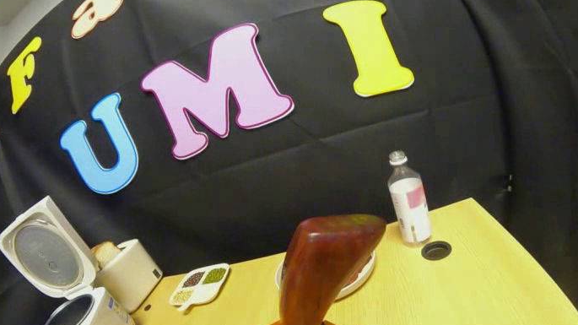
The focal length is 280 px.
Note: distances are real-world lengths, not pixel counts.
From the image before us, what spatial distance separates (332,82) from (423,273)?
50.9 cm

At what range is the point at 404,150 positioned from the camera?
0.652 m

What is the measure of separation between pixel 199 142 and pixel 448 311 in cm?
68.4

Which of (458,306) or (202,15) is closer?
(458,306)

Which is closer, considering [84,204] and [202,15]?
[202,15]

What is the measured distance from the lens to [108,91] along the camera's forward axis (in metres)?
0.672

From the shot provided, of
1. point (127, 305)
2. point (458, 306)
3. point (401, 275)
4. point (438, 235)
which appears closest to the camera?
point (458, 306)

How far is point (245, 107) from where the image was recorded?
2.168 feet

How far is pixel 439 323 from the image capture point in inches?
9.88

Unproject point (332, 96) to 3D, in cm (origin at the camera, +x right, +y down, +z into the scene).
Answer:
(10.2, -18.4, 63.8)

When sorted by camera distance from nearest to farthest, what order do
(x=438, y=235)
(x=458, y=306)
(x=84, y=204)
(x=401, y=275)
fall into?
(x=458, y=306)
(x=401, y=275)
(x=438, y=235)
(x=84, y=204)

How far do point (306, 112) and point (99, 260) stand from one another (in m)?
0.709

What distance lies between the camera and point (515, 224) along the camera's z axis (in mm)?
613

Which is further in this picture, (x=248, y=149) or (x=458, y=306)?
(x=248, y=149)

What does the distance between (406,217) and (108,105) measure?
2.818ft

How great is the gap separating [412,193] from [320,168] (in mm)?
299

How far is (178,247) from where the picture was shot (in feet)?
2.564

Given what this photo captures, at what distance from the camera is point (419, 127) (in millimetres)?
635

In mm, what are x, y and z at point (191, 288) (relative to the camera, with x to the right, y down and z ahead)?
(-248, 341, 570)

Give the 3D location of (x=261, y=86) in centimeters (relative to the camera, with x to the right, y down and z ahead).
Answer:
(-6.9, -21.4, 64.5)

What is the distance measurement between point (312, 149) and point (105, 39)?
78.4cm

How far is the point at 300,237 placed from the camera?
0.293 ft

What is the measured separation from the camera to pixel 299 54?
0.619 meters
